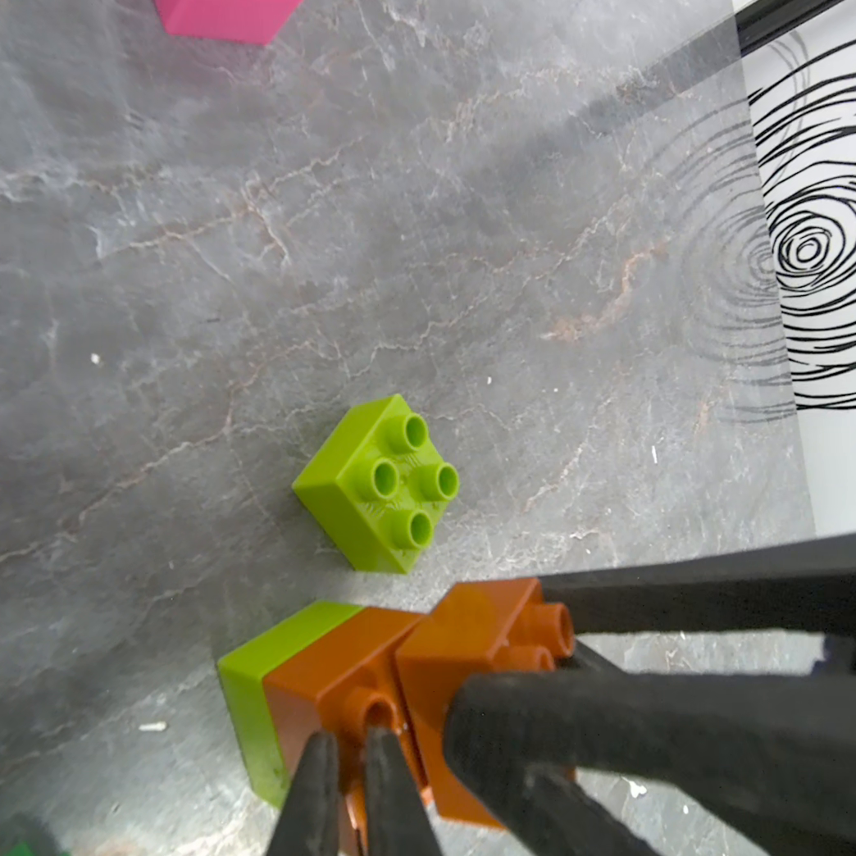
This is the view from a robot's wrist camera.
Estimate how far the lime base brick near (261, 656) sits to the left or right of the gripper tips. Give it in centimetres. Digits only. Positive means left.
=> 1.8
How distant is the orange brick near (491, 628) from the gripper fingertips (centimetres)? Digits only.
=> 3.3
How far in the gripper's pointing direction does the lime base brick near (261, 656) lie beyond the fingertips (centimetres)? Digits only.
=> 2.5
